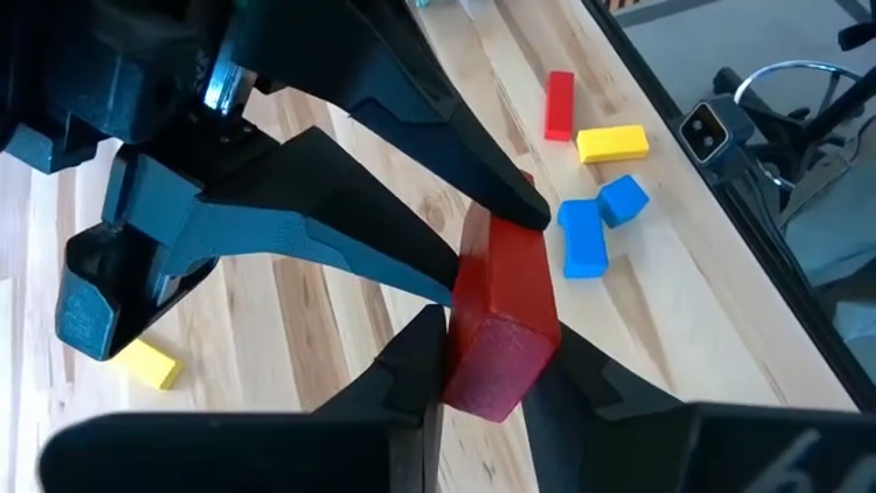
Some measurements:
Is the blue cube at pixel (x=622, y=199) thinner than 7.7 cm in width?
yes
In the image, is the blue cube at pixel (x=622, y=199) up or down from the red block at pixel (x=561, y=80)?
down
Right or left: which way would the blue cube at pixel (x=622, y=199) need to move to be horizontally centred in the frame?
left
